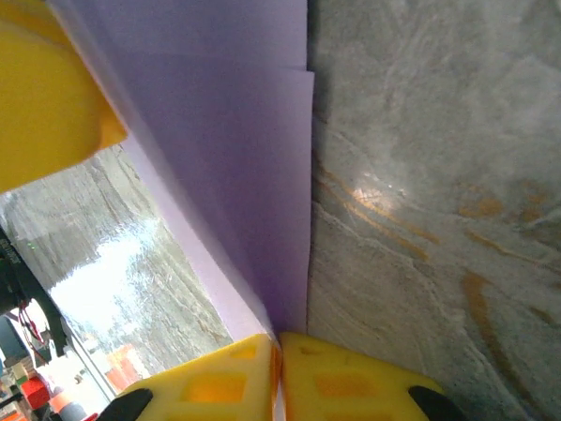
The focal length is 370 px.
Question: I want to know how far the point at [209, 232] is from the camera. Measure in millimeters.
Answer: It's 77 millimeters away.

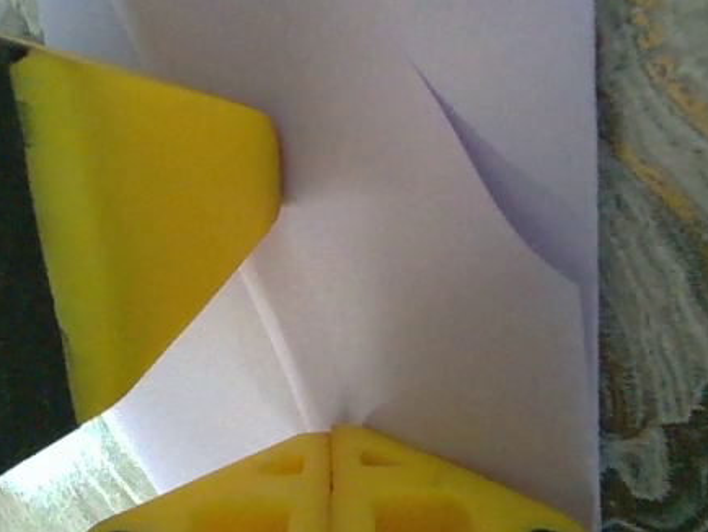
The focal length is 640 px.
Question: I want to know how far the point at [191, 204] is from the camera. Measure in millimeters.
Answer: It's 67 millimeters away.

